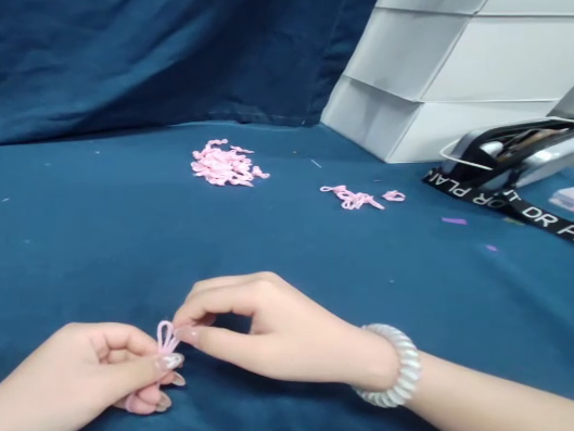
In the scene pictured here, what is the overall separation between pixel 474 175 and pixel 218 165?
1.123ft

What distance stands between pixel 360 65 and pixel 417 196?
32.9 centimetres

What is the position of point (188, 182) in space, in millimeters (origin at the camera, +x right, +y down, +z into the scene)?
(-137, -63, 479)

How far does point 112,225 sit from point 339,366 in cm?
29.1

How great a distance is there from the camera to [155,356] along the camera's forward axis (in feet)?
0.64

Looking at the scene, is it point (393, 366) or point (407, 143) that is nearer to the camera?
point (393, 366)

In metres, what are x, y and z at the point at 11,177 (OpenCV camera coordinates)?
(-0.381, -0.074, 0.394)

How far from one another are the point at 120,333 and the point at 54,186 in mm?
328

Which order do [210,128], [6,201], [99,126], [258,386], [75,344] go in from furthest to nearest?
[210,128] > [99,126] > [6,201] > [258,386] > [75,344]

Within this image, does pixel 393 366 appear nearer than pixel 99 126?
Yes

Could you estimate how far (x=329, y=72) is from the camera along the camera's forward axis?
687 millimetres

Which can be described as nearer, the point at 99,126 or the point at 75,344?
the point at 75,344

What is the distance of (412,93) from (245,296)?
517mm

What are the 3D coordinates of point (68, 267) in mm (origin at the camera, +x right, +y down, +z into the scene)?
(-207, 68, 287)

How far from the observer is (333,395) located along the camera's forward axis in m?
0.26

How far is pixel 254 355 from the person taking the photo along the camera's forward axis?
7.24 inches

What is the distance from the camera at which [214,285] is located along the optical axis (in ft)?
0.71

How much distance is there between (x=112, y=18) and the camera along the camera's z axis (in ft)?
1.49

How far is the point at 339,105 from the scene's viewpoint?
755 millimetres

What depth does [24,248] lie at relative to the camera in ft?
0.96

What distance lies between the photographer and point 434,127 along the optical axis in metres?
0.62

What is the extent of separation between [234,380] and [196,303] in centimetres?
8.9

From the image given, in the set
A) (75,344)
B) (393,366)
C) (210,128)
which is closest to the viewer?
(75,344)
